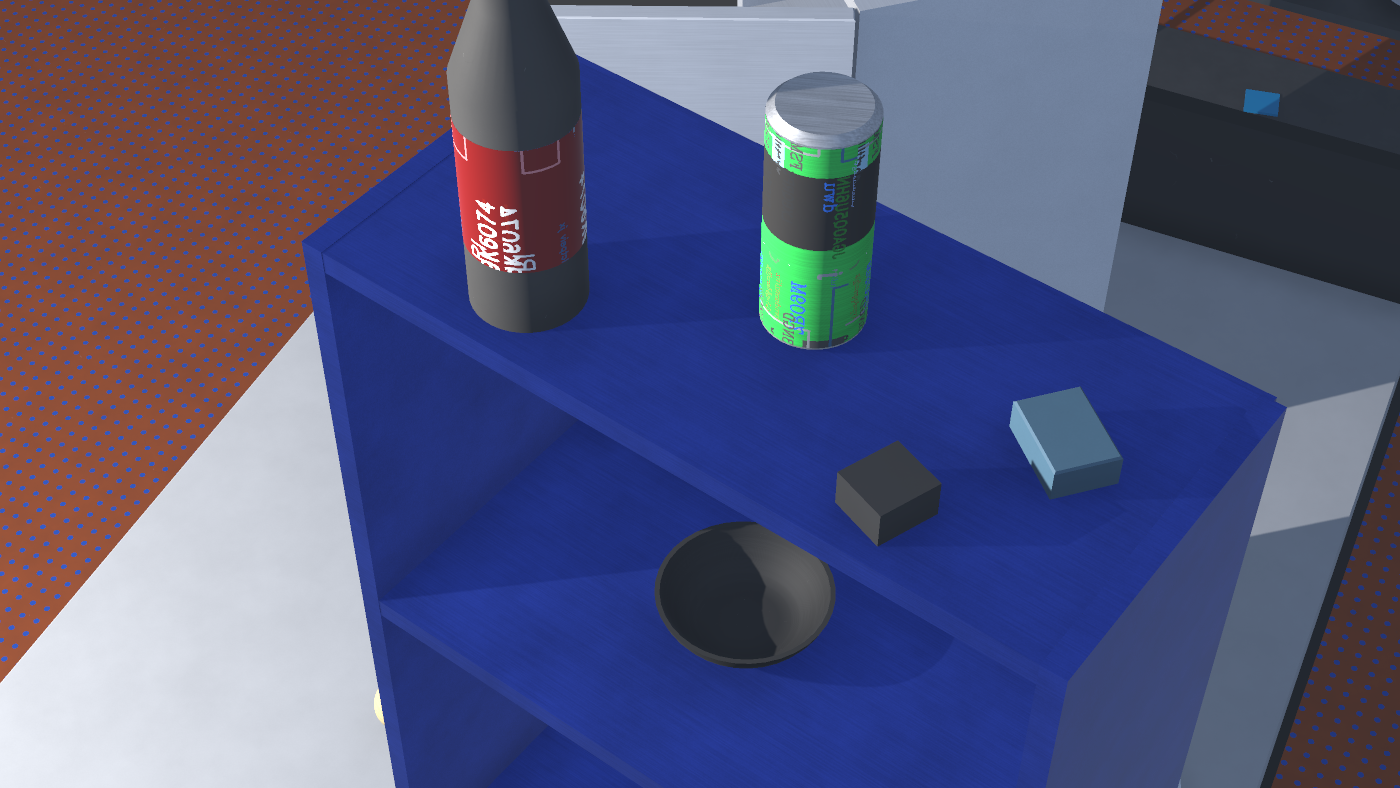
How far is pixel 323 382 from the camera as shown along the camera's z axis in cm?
185.1

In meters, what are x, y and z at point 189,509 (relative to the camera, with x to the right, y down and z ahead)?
(-0.408, 0.092, 1.753)

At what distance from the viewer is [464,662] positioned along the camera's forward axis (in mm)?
1290

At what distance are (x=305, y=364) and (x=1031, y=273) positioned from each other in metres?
0.63

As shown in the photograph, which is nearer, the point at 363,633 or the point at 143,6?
the point at 363,633

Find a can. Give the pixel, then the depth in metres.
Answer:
[819, 208], 0.992 metres

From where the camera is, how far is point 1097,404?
40.88 inches

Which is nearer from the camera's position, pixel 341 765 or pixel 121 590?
pixel 341 765

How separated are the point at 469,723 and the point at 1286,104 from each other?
2247mm

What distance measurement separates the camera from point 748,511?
39.53 inches

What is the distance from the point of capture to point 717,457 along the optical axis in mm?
1014

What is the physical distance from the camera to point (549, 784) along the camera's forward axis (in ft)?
5.11

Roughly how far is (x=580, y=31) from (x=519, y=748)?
1.697ft

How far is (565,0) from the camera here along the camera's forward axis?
2107 mm

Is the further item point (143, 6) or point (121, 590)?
point (143, 6)

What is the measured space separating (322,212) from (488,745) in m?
1.79

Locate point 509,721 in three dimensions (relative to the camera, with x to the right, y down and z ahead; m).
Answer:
(-0.133, 0.229, 1.537)

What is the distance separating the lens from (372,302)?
1.17 meters
